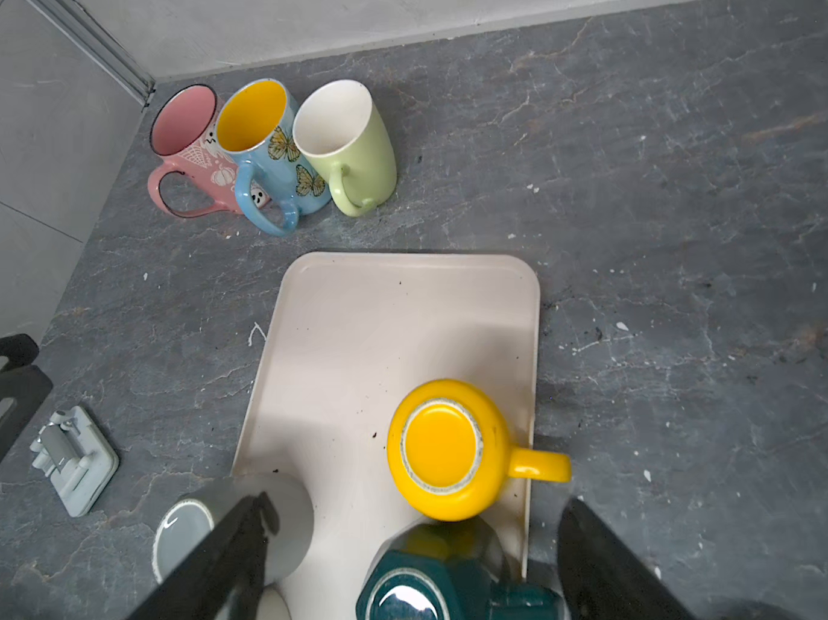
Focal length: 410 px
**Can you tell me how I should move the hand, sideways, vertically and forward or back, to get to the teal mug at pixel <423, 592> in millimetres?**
8 mm right / 142 mm down / 59 mm forward

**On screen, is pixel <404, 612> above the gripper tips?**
no

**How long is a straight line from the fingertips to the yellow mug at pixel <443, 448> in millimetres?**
161 mm

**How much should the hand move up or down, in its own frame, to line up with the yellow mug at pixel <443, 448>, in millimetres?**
108 mm down

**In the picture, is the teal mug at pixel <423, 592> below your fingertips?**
yes

